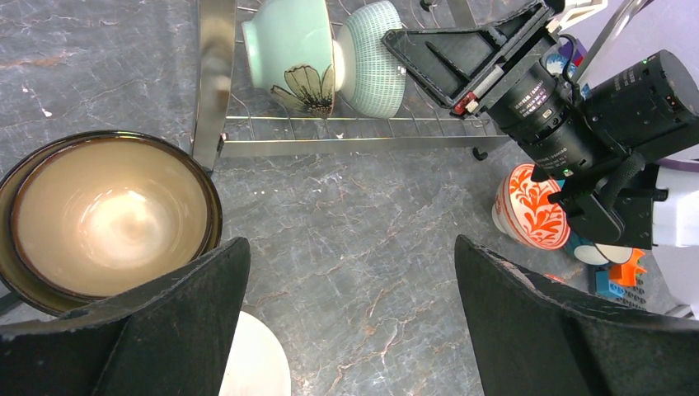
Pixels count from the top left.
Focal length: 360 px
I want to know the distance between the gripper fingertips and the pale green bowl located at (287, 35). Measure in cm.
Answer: 20 centimeters.
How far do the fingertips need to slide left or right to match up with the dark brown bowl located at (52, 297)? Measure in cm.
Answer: 17 centimeters left.
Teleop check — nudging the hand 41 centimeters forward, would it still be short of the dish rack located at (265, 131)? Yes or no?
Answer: No.
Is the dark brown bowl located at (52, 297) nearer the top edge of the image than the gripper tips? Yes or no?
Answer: No.
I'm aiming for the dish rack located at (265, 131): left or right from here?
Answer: Left.
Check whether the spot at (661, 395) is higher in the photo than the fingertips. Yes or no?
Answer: No.
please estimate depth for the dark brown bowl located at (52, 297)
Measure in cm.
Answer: 20 centimeters.
